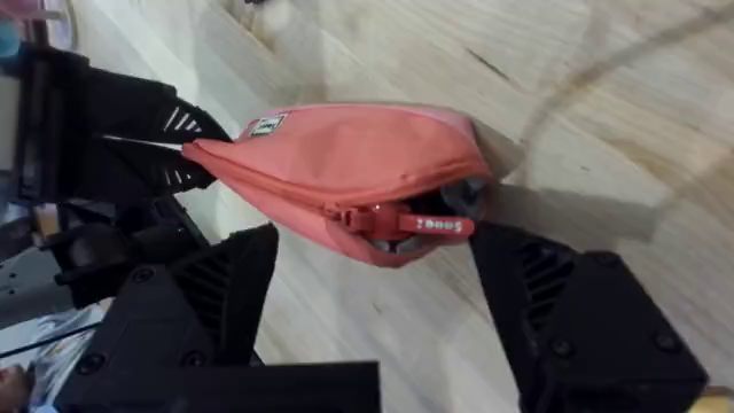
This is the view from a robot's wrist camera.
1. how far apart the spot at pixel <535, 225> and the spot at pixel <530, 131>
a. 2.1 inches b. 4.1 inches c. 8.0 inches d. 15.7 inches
a. 2.1 inches
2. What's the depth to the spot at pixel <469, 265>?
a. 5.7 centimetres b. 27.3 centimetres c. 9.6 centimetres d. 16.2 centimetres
b. 27.3 centimetres
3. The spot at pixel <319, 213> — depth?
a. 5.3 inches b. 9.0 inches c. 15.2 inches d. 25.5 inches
b. 9.0 inches
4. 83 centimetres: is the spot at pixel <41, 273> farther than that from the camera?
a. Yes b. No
b. No
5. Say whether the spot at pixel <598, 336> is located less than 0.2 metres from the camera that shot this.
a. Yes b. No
a. Yes
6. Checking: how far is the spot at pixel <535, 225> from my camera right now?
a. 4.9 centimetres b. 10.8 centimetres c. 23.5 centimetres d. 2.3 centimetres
c. 23.5 centimetres
